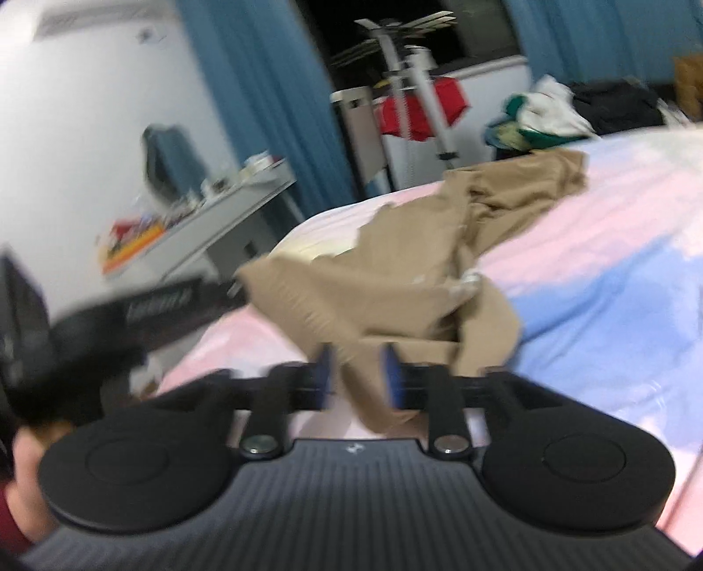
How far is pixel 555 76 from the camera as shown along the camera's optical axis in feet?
3.859

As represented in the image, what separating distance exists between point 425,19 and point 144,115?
174.2 centimetres

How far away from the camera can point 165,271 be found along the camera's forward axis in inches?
42.96

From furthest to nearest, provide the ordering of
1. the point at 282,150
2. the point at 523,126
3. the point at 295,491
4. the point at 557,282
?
the point at 282,150 → the point at 523,126 → the point at 557,282 → the point at 295,491

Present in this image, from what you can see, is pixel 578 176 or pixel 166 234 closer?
pixel 578 176

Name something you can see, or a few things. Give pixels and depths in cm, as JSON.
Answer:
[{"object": "bed", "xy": [615, 286], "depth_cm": 23.4}]

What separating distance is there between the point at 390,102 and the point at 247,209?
0.876 m

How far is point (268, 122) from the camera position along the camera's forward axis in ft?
6.313

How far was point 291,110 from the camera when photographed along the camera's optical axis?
5.978 feet

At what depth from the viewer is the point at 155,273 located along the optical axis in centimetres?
104.8

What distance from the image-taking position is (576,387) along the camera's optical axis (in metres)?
0.184

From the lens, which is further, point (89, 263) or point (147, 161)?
point (147, 161)

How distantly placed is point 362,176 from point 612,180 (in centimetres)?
82.6

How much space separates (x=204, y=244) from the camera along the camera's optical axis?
1280 mm

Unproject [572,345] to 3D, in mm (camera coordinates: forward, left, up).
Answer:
(215, -171, -56)

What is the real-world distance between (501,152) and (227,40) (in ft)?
6.117

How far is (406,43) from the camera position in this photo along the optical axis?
0.928m

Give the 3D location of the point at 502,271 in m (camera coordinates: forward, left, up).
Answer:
(0.331, -0.158, 0.004)
